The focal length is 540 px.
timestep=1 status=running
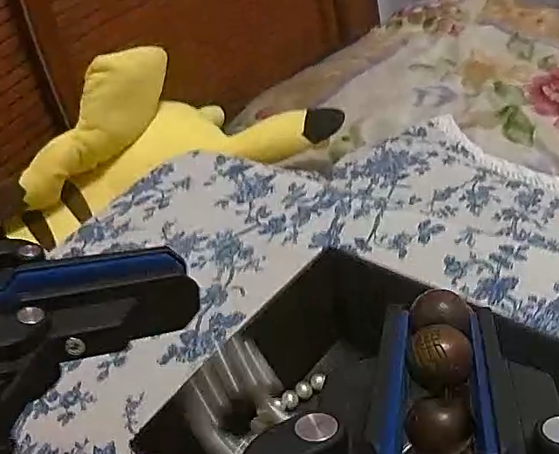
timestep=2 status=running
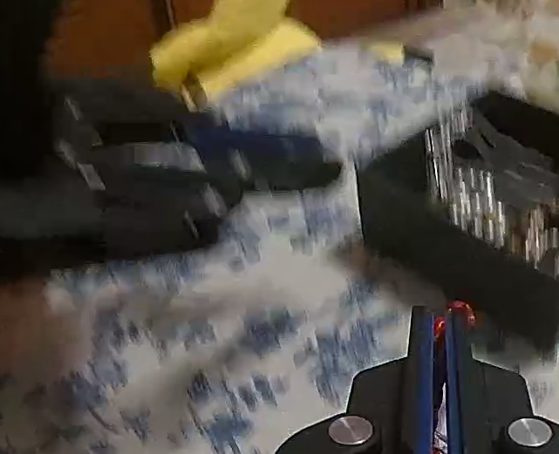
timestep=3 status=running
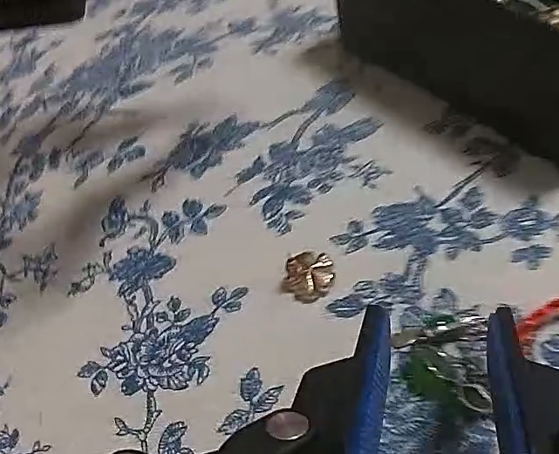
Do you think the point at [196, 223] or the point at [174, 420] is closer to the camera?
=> The point at [174, 420]
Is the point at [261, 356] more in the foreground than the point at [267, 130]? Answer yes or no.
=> Yes
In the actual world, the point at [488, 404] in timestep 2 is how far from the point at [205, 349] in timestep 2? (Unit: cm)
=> About 20.9 cm
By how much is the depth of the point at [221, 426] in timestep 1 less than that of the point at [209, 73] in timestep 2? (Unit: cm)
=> 51.1 cm
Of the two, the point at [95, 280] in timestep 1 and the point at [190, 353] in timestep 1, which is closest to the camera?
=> The point at [95, 280] in timestep 1
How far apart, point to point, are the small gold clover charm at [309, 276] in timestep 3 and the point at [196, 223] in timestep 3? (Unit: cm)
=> About 5.1 cm
